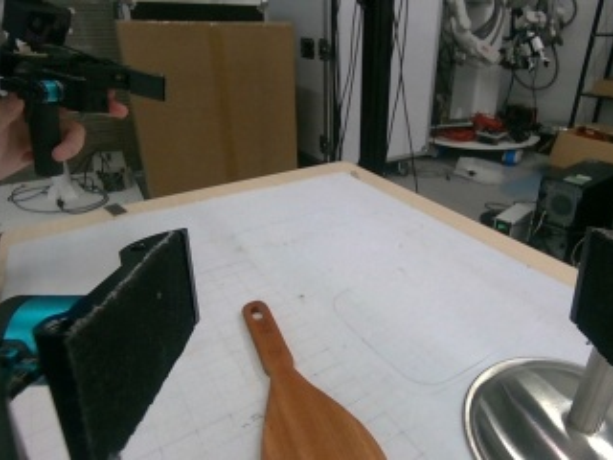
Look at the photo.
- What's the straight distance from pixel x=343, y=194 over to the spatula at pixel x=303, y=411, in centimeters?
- ~42.3 cm.
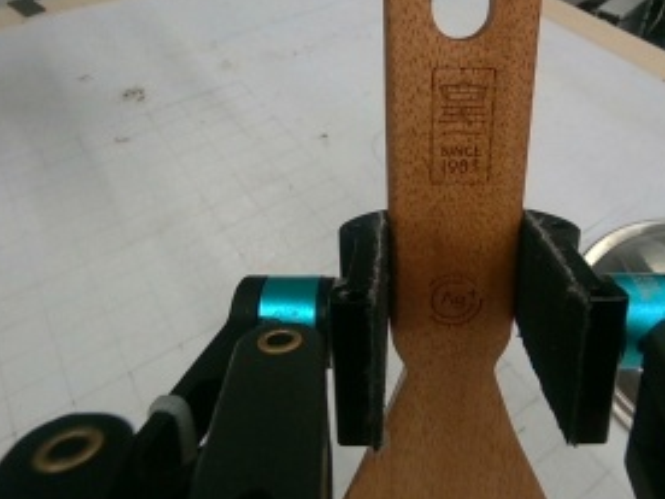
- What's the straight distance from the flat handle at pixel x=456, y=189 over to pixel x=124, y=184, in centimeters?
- ~29.3 cm.
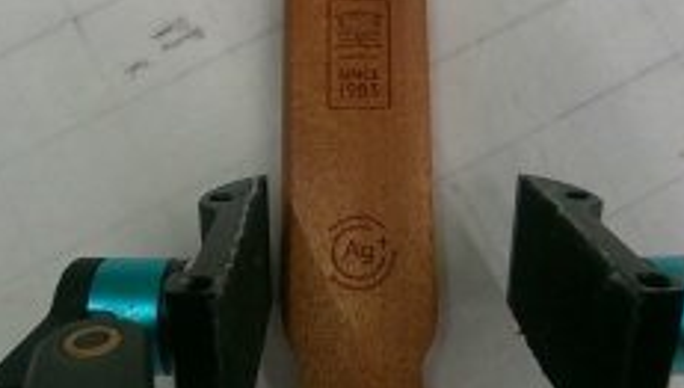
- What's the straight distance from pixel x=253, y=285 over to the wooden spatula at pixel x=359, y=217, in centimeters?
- ~2.5 cm.
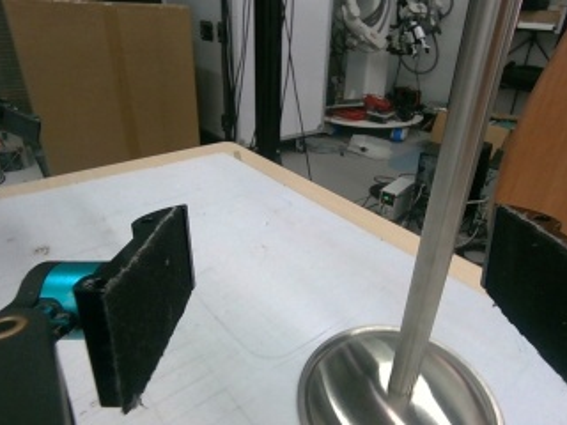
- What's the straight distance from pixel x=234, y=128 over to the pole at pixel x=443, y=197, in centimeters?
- ~145.8 cm.
